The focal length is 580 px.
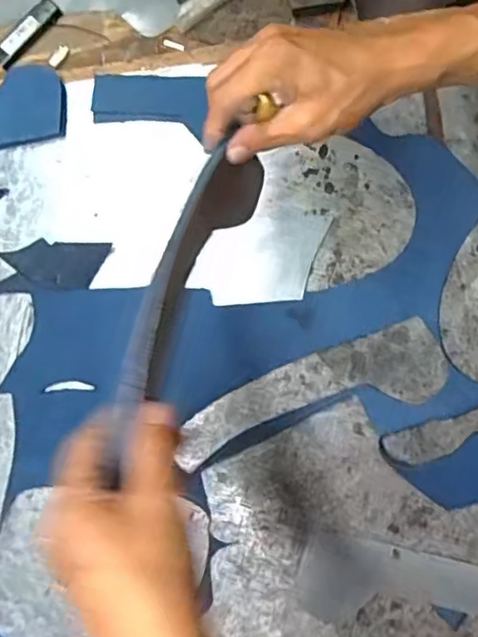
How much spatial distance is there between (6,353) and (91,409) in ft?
0.30

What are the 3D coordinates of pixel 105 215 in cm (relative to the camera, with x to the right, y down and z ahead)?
(-11.5, -9.3, 51.9)

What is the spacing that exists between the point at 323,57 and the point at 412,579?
1.286 ft

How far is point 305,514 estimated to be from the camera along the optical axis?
481 mm

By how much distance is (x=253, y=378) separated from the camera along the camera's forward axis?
1.615 ft

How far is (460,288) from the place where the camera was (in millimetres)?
471

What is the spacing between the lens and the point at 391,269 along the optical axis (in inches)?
18.88

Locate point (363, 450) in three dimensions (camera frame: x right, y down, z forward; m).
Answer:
(0.103, 0.104, 0.476)

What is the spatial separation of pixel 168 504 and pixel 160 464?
0.02 m

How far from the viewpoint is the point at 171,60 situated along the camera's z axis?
51.5 cm

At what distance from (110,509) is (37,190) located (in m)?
0.33

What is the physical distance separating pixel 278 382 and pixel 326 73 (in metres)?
0.25

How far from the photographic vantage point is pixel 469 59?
0.33 metres

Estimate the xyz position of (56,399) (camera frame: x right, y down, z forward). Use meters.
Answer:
(-0.147, 0.063, 0.509)

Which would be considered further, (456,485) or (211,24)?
(211,24)

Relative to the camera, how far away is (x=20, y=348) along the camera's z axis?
519mm

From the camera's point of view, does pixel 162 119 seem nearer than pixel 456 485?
No

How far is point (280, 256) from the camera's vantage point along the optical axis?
493 millimetres

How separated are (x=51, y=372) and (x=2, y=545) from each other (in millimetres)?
135

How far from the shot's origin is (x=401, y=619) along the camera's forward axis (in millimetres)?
466
